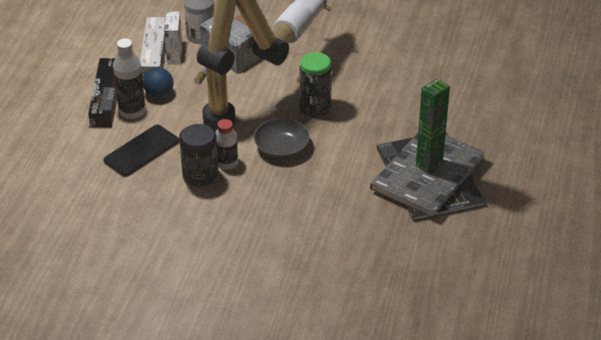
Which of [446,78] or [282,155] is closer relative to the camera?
[282,155]

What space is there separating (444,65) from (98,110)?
2.544 ft

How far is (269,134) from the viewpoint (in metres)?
2.838

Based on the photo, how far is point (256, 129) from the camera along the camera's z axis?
9.244 ft

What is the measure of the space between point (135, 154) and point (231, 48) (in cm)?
34.8

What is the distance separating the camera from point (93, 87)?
2.966 metres

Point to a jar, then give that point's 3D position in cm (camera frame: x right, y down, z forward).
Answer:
(315, 84), at (3.2, -17.9, 282.2)

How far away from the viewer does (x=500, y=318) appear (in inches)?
97.38

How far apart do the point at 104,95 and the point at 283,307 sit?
0.690 m

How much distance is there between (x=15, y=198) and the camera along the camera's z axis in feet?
8.889

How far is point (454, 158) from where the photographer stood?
9.031ft

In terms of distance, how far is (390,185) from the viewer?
8.836ft

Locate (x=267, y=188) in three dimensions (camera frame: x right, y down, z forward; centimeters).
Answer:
(-6.7, 3.7, 272.9)

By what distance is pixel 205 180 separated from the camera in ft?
8.926

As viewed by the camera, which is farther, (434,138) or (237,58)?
(237,58)

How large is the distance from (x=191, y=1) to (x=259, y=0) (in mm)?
240

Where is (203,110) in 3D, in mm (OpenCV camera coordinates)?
(-205, -125, 2854)

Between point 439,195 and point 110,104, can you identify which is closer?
point 439,195

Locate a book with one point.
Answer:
(424, 185)
